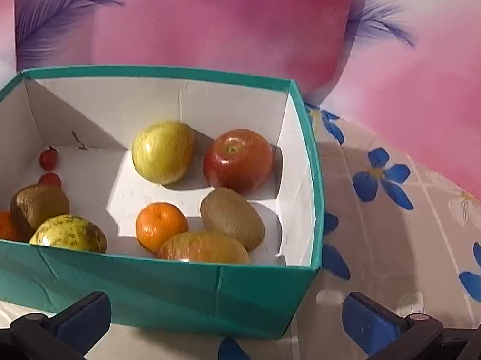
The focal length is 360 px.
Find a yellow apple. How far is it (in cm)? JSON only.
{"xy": [162, 152], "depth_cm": 32.4}
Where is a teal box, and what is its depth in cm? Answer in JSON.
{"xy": [145, 293], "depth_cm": 21.0}
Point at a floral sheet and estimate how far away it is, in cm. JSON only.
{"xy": [435, 232], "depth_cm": 35.1}
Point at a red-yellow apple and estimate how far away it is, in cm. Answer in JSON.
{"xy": [204, 248], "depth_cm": 24.3}
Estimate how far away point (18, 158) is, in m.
0.339
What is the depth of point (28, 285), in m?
0.222
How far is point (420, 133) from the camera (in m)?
0.408
